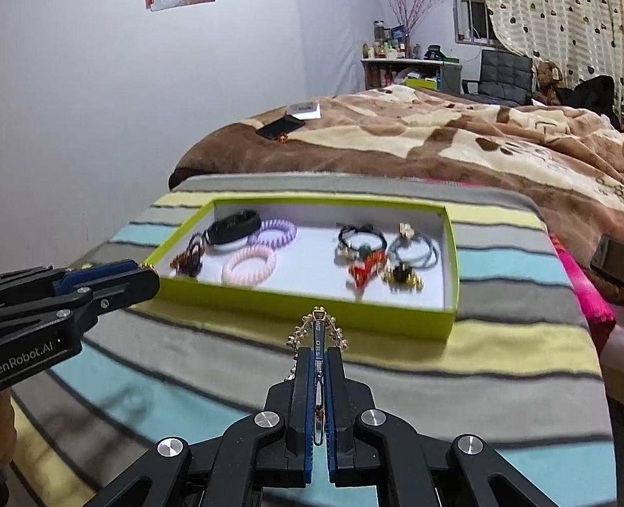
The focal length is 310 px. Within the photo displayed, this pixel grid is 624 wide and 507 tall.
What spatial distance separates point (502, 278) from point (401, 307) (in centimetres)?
12.6

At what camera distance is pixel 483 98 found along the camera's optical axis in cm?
167.7

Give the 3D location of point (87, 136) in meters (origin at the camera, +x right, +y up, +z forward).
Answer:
(-1.051, 0.576, 1.102)

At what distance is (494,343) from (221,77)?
181.3cm

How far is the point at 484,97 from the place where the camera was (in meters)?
1.75

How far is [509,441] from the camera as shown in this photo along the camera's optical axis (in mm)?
133

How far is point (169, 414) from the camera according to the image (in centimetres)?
17.6

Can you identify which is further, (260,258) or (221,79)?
(221,79)

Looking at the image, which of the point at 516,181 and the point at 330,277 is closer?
the point at 330,277

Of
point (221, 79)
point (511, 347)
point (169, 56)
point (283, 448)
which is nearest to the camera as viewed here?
point (283, 448)

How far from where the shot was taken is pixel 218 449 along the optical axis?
62mm

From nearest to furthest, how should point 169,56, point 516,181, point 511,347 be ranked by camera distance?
1. point 511,347
2. point 516,181
3. point 169,56

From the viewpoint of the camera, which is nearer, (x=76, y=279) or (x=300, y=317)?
(x=76, y=279)

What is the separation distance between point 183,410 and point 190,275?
145 mm

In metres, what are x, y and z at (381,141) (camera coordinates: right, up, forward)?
(0.187, 0.311, 0.801)

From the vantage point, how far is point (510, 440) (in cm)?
13.3

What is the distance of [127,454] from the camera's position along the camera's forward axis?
0.485 ft

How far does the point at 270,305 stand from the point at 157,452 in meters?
0.17

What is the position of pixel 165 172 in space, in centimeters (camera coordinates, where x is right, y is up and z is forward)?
(-77.8, 44.6, 149.3)

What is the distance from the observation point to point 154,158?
1416mm

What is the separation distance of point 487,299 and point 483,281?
24mm

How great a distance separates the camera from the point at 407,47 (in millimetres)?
2209

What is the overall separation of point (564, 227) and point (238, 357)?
1.817ft
